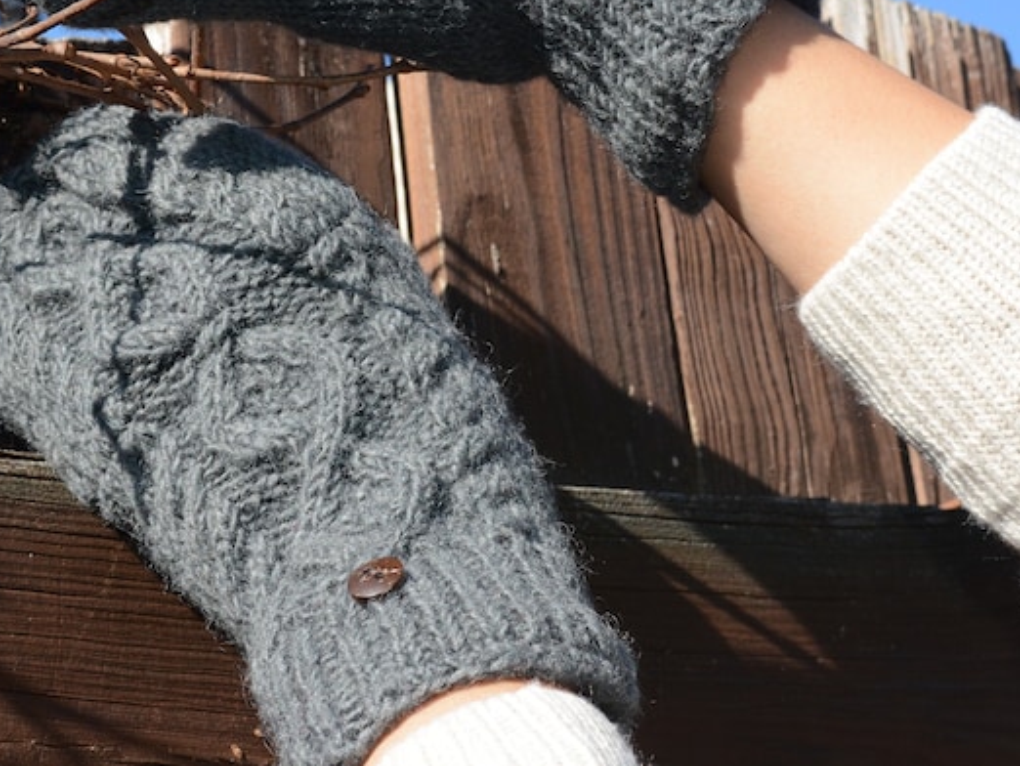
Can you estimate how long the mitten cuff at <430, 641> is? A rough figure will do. approximately 8 centimeters
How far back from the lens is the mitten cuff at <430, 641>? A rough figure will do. approximately 62 centimeters
